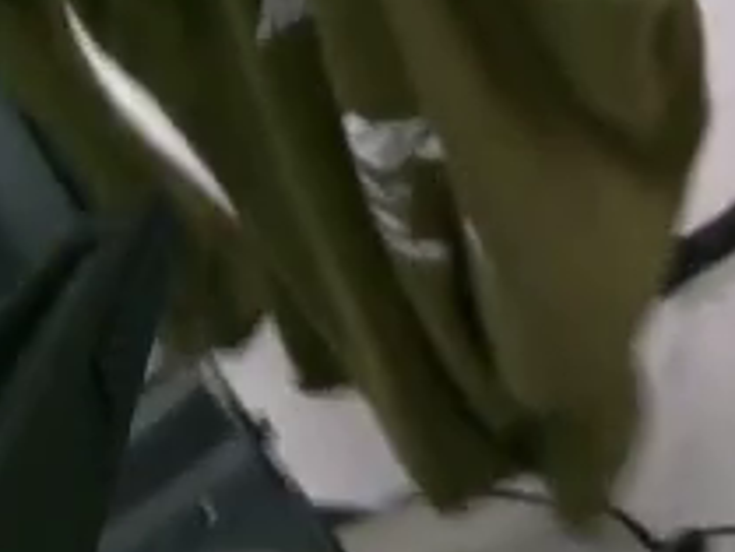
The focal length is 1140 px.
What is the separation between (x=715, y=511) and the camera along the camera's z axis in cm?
104.6

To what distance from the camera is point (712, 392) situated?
1100mm

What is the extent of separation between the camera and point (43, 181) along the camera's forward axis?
0.462 m

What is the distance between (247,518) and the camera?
0.401 metres

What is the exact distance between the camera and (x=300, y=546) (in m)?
0.390

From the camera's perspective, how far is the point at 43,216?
1.492ft

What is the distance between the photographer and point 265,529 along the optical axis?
0.397 meters
